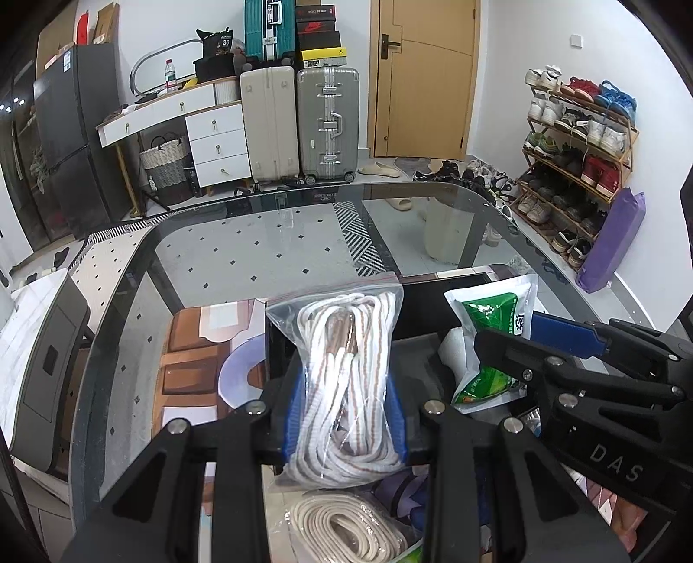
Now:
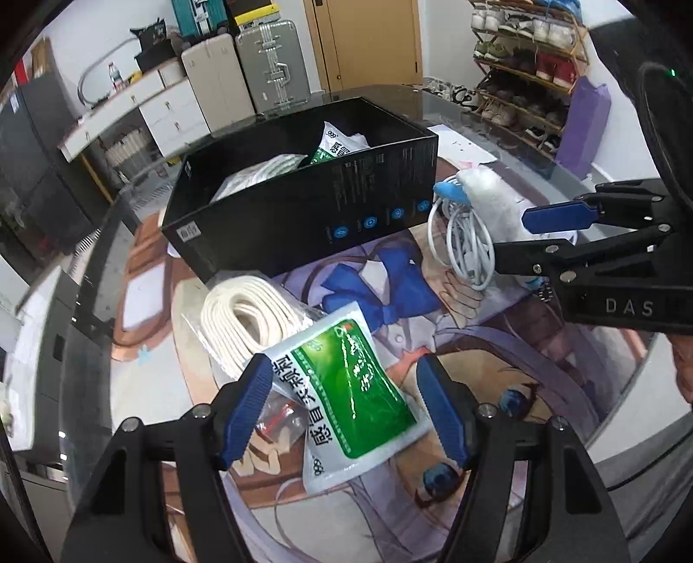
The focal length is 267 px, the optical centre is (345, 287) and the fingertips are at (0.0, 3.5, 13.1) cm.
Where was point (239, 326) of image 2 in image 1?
[340, 543]
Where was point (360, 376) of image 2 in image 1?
out of view
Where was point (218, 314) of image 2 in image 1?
[315, 525]
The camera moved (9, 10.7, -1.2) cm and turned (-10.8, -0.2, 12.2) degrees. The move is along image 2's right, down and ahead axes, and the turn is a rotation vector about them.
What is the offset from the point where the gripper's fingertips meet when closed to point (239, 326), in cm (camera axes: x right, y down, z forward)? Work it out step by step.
In image 1: (340, 543)
Lens distortion: too large to triangulate
Estimated depth ≈ 14.4 cm
Right of the camera ≈ -6.1 cm
Down from the camera ≈ 2.2 cm
From the fingertips = (right, down, depth) − fingertips = (-6.1, 2.2, 14.4) − (0.0, 3.5, 13.1) = (-6.1, -1.3, 1.3) cm
Would the fingertips close on that exact spot? no
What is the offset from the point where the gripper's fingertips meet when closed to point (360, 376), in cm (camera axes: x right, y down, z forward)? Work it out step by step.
In image 1: out of view, so can't triangulate
Estimated depth ≈ 12.5 cm
Right of the camera ≈ 0.8 cm
Down from the camera ≈ 4.3 cm
From the fingertips = (right, down, depth) − fingertips = (0.8, 4.3, 12.5) − (0.0, 3.5, 13.1) = (0.8, 0.8, -0.6) cm
Would the fingertips close on that exact spot? yes
